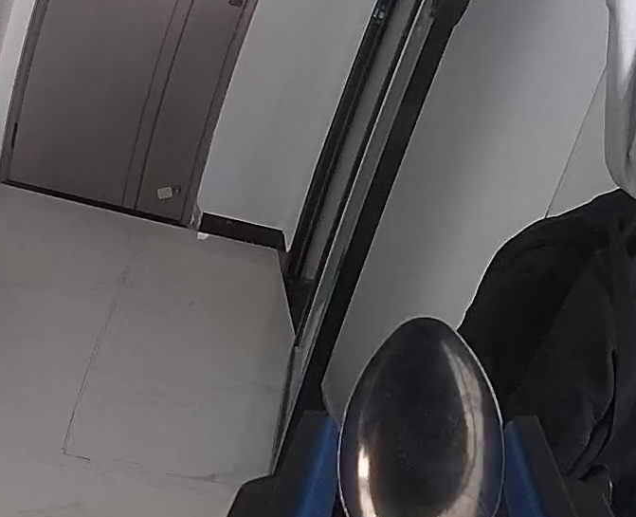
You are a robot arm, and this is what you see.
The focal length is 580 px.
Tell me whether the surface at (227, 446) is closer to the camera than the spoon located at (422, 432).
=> No.
